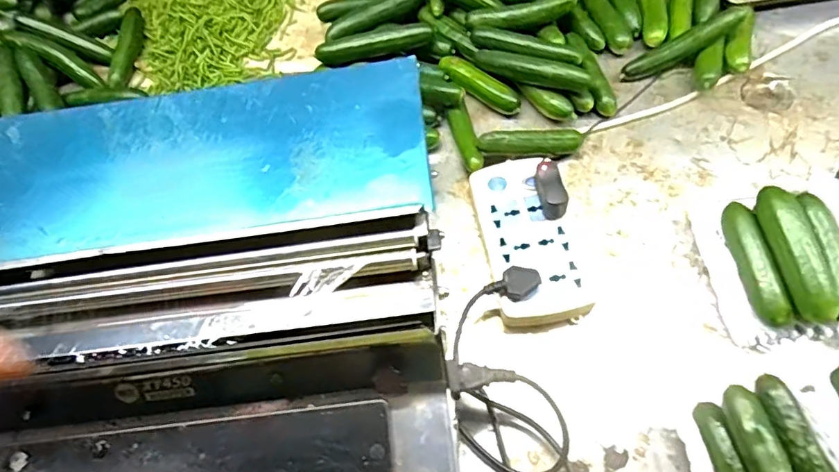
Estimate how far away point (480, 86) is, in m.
0.660
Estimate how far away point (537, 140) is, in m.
0.603
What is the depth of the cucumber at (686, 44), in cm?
64.9
